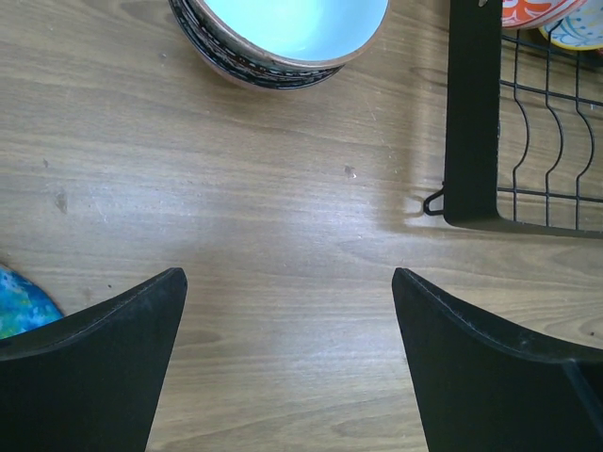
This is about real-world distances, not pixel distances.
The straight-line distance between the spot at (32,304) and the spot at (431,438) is twenty-two centimetres.
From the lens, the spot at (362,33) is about nineteen centimetres away.
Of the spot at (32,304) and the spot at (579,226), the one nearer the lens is the spot at (32,304).
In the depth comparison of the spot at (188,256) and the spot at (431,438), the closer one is the spot at (431,438).
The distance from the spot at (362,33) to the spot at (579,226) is thirty centimetres.
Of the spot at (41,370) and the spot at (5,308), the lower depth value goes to the spot at (41,370).
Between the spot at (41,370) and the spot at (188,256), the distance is eighteen centimetres.
